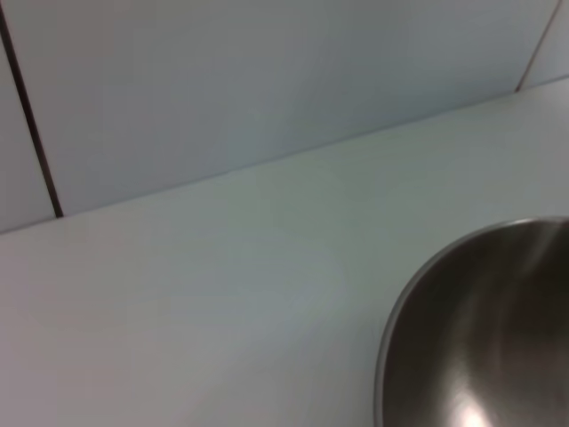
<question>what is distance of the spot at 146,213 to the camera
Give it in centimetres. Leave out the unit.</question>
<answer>35.6</answer>
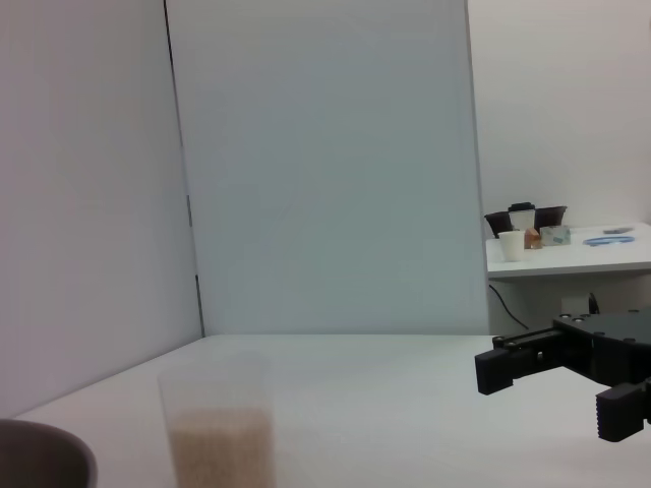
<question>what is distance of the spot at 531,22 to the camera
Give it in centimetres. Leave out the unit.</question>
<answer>187.9</answer>
